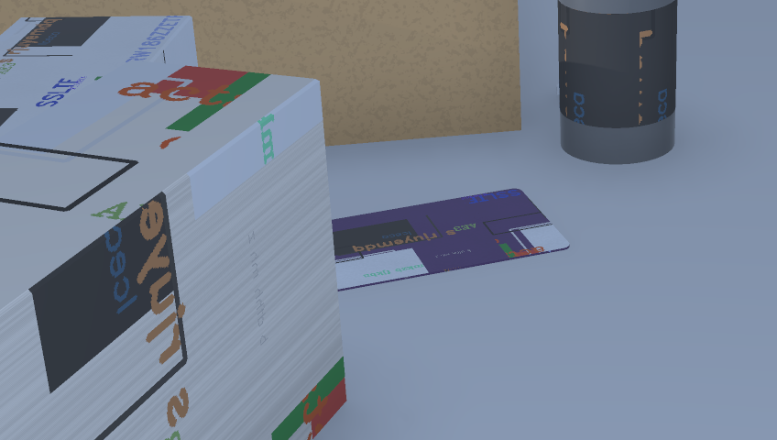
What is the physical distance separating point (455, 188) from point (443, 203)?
0.053 ft

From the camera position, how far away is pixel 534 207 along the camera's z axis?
564mm

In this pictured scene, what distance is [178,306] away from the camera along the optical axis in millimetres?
360

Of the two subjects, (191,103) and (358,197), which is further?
(358,197)

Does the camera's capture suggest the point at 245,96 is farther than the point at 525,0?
No

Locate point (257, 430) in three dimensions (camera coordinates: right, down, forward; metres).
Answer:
(-0.034, 0.055, 0.404)

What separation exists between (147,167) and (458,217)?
0.214m

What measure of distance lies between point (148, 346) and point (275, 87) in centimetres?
8.7

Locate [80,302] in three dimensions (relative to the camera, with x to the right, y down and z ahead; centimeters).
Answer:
(-6.4, 1.7, 32.4)

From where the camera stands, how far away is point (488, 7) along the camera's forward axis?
612 millimetres

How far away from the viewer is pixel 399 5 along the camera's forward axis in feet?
1.998

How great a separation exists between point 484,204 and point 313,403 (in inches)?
6.22

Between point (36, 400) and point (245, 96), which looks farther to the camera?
point (245, 96)

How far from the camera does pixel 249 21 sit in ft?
1.995

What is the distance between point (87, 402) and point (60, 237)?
3.6cm

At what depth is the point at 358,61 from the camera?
24.32 inches

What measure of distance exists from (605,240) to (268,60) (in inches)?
6.32

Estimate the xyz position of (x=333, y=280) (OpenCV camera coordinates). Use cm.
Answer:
(-1.5, 1.7, 43.4)

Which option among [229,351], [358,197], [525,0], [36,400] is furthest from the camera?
[525,0]

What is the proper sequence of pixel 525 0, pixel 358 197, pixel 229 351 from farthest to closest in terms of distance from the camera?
pixel 525 0 > pixel 358 197 > pixel 229 351

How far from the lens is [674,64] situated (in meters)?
0.594

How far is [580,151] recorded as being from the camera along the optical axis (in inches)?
23.69

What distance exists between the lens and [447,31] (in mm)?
615
